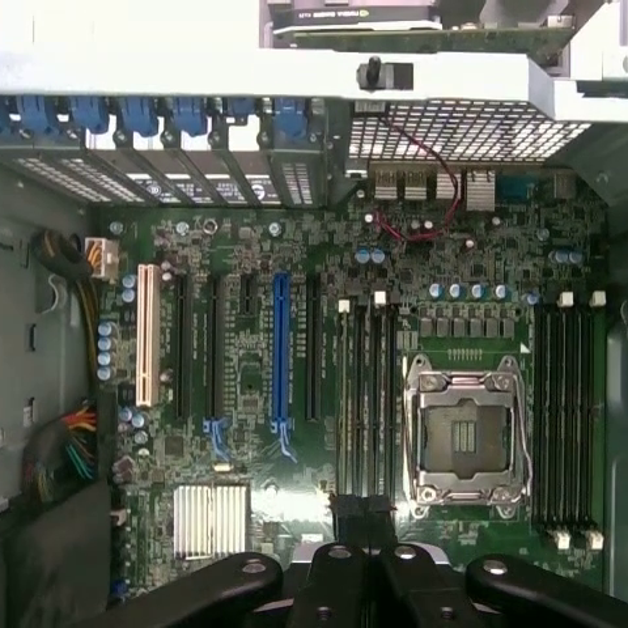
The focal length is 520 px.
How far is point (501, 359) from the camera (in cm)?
33.1
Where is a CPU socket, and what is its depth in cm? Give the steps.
Location: (466, 454)
Edges: (467, 372), (467, 504)
Size in the image = 504 − 372 = 132 px
Actual size ≈ 8.4 cm
Depth = focal length × actual size / size in the image = 520 × 8.4 / 132 = 33.1 cm
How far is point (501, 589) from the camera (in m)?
0.095
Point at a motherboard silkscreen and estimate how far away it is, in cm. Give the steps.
Location: (301, 314)
Edges: (102, 387), (604, 379)
Size in the image = √((604 − 102)² + (387 − 379)²) = 502 px
Actual size ≈ 32.3 cm
Depth = focal length × actual size / size in the image = 520 × 32.3 / 502 = 33.5 cm
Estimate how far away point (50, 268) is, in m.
0.267
